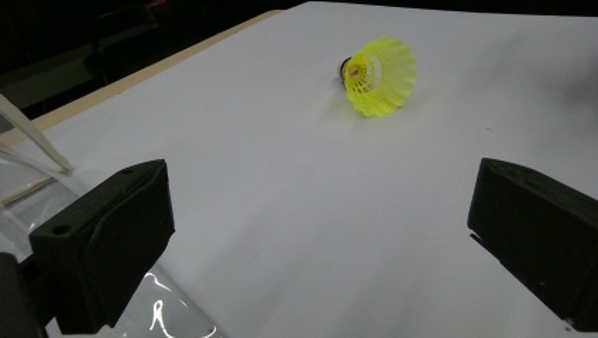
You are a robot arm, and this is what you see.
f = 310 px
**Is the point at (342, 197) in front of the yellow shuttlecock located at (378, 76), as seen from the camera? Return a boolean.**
True

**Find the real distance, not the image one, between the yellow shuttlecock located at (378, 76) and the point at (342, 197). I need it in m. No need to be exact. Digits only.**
0.13

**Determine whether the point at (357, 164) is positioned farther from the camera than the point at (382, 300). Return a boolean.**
True

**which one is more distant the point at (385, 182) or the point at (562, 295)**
point at (385, 182)

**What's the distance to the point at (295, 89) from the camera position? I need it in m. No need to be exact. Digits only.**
0.32

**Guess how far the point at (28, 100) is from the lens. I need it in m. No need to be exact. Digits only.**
1.32

